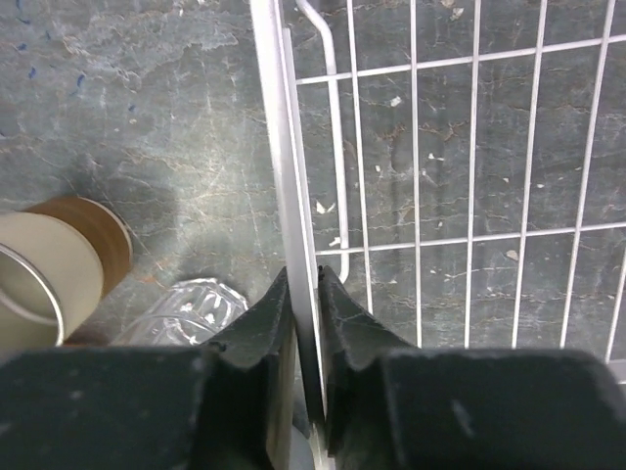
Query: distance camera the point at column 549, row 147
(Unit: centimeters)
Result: Approx. 21.8 centimeters
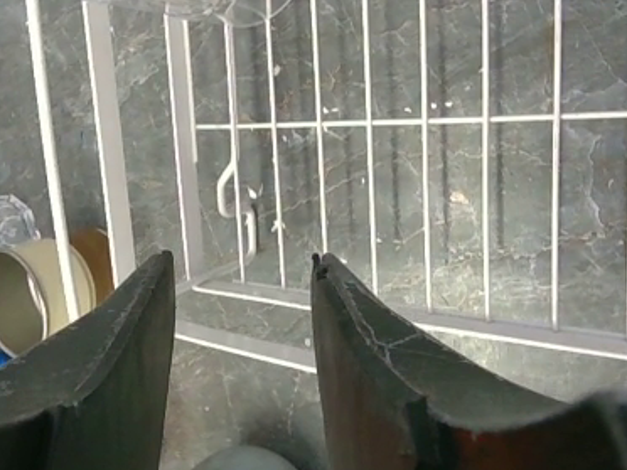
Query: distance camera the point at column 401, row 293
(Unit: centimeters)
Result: Approx. 36.0 centimeters
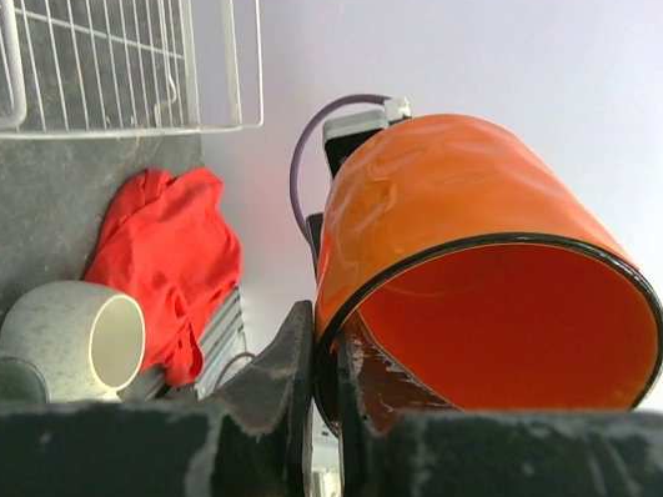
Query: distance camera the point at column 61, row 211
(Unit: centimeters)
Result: Approx. 44.8 centimeters
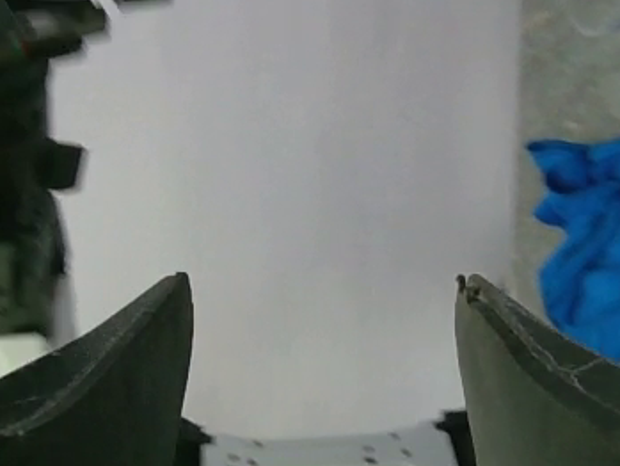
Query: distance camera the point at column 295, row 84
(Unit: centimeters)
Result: Approx. 79.0 centimeters
